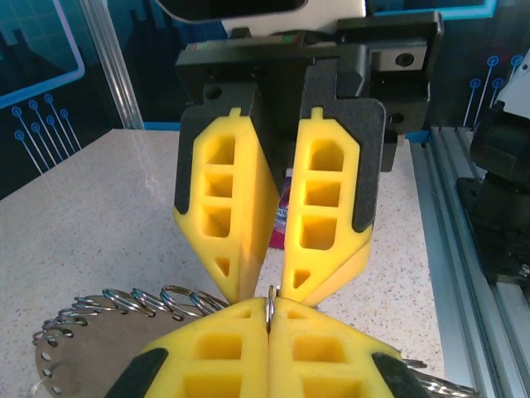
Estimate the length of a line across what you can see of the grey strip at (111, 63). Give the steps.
Real size ≈ 5.0 cm
Opposite edges: (103, 67), (123, 60)
Apparent size = √((123 - 103)² + (67 - 60)²) = 21 px
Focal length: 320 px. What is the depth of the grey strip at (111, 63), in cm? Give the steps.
Distance from the camera = focal length · real size / apparent size = 320 · 5.0 / 21 = 76.2 cm
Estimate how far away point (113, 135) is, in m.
0.785
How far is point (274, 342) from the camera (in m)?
0.068
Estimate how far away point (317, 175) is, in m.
0.099
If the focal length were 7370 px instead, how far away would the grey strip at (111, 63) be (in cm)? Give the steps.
Distance from the camera = focal length · real size / apparent size = 7370 · 5.0 / 21 = 1754.8 cm
